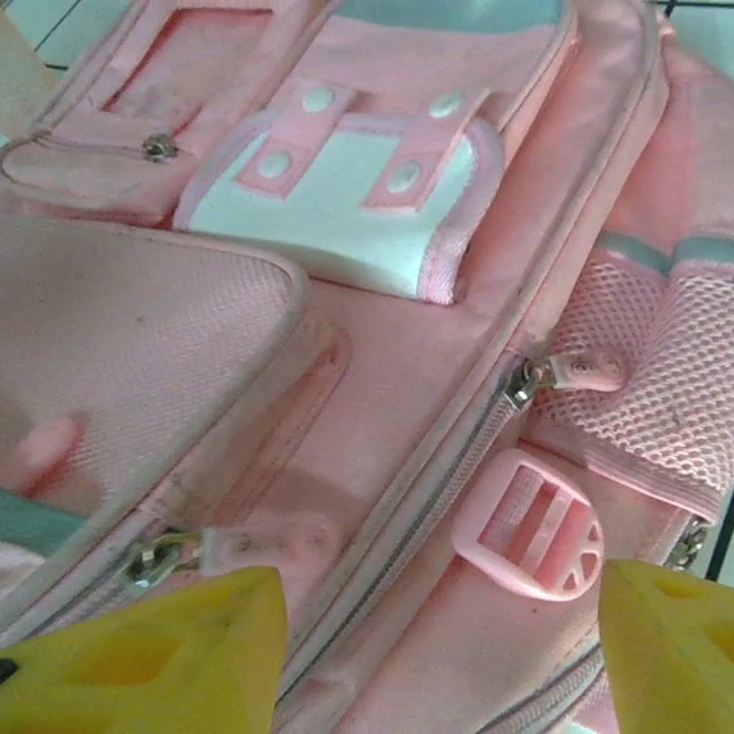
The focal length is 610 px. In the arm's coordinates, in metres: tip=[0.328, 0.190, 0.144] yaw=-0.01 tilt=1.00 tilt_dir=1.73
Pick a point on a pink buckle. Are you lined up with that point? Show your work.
Pink buckle: pixel (529, 542)
Where the gripper would land if it went straight down: (516, 644)
Gap right in the picture ≈ 0.008 m
Gap up in the picture ≈ 0.024 m
Picture right, in the arm's axes = (cos(yaw), sin(yaw)) = (cos(-0.01), sin(-0.01)) = (1.000, -0.010)
Picture up, in the arm's axes = (-sin(yaw), cos(yaw)) = (0.010, 1.000)
Move = gap right · picture right + gap up · picture up = 0.008 · (1.000, -0.010) + 0.024 · (0.010, 1.000) = (0.008, 0.024) m
New position = tip + move = (0.328, 0.190) + (0.008, 0.024) = (0.336, 0.214) m
Length of the move = √(0.008² + 0.024²) = 0.025 m
Lined up (within 0.02 m)? 0.025 ≥ 0.02, so no
